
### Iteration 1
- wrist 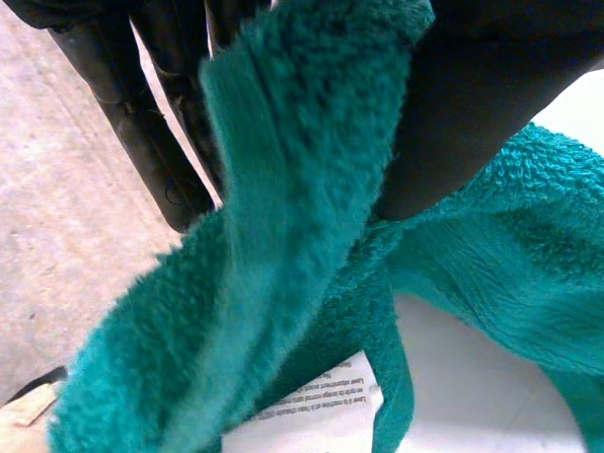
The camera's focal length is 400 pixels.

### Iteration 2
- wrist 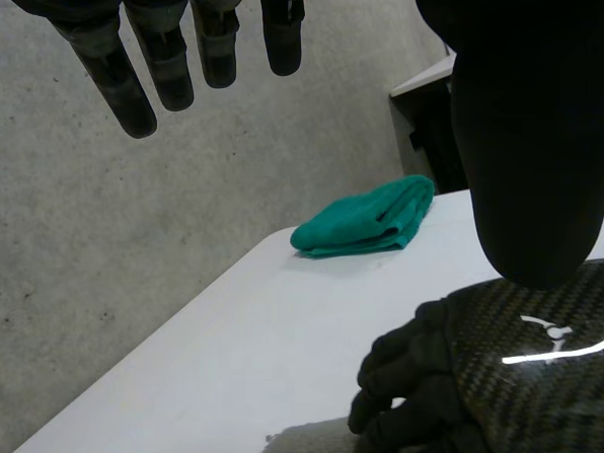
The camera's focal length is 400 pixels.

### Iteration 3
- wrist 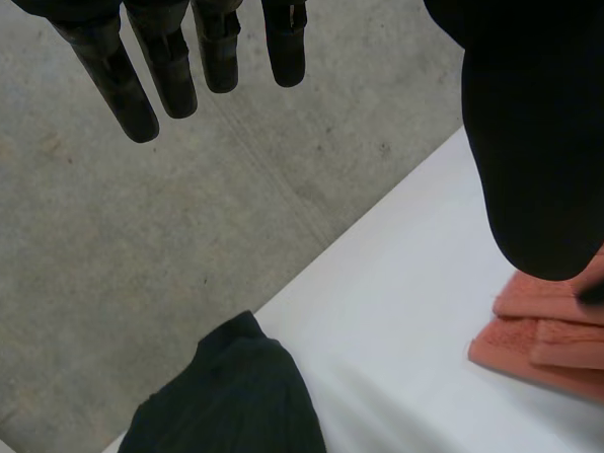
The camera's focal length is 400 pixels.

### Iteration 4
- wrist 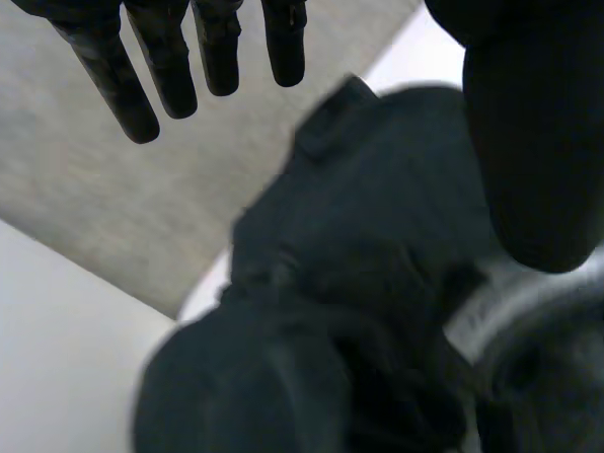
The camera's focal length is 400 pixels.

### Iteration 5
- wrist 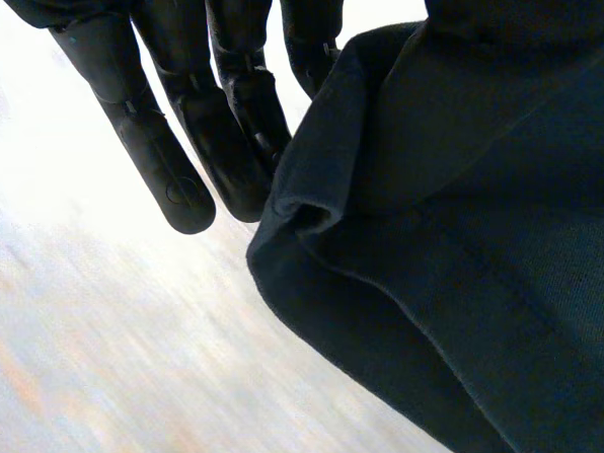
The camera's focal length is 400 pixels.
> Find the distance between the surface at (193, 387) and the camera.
roughly 487 mm
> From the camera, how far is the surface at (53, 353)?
roughly 486 mm
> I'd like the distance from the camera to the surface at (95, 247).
roughly 556 mm
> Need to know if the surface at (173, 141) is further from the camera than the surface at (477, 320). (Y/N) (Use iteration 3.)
Y
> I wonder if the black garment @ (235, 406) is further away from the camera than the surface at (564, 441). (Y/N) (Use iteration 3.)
Y
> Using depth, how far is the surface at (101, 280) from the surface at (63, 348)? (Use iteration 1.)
roughly 110 mm
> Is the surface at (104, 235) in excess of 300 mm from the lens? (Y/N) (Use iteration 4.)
Y
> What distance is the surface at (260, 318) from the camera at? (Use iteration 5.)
roughly 536 mm
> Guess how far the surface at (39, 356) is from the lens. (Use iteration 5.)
roughly 483 mm
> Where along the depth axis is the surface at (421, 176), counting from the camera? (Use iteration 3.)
roughly 744 mm
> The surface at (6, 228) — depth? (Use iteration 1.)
roughly 530 mm
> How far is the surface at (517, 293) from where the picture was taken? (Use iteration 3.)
roughly 309 mm
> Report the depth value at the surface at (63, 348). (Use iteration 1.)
roughly 576 mm
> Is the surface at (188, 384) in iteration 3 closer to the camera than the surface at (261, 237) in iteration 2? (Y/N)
Y
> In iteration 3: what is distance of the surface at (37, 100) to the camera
roughly 573 mm
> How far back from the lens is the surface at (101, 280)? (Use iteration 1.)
roughly 600 mm
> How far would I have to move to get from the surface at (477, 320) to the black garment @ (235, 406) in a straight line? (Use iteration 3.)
roughly 266 mm
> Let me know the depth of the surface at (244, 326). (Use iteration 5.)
roughly 528 mm
